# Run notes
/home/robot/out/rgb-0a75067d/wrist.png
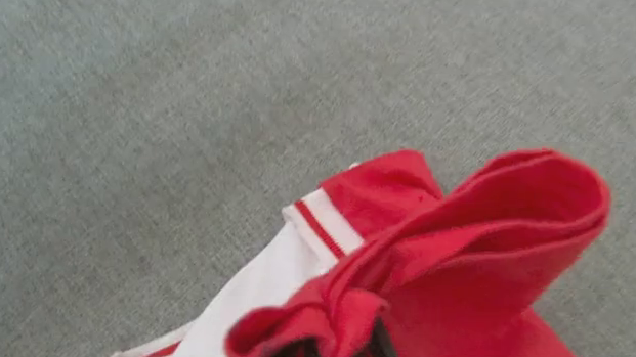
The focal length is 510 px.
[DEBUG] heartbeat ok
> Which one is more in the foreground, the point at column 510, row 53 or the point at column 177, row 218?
It's the point at column 177, row 218.
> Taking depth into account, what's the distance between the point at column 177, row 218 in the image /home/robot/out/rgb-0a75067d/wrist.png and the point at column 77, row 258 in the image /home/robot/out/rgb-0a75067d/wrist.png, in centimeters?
Looks like 3.8cm.
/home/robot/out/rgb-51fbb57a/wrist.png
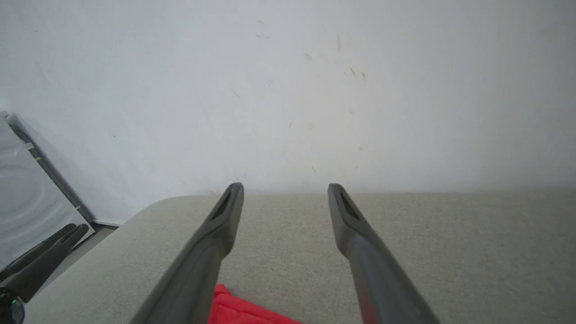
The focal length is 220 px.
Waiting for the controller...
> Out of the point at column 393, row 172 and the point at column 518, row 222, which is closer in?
the point at column 518, row 222
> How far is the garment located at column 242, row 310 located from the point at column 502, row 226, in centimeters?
My estimate is 32.4cm.
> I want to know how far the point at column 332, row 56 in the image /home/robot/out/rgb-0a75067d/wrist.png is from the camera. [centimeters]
Depth: 22.3cm.
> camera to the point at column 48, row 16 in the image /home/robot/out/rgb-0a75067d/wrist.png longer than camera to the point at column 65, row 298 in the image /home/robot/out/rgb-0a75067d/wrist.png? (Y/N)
Y
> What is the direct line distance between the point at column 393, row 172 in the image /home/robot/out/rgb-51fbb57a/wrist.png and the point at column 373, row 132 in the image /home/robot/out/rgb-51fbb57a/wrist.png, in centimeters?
Roughly 10.8cm in a straight line.
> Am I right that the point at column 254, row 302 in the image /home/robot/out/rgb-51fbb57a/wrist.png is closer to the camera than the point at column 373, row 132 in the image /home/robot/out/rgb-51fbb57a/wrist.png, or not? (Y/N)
Y
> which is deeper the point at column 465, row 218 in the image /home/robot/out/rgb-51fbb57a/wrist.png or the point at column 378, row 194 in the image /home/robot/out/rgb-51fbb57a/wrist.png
My answer is the point at column 378, row 194 in the image /home/robot/out/rgb-51fbb57a/wrist.png.
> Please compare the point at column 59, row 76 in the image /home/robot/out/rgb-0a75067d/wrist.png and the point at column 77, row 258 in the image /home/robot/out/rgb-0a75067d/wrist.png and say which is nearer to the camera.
The point at column 77, row 258 in the image /home/robot/out/rgb-0a75067d/wrist.png is nearer the lens.
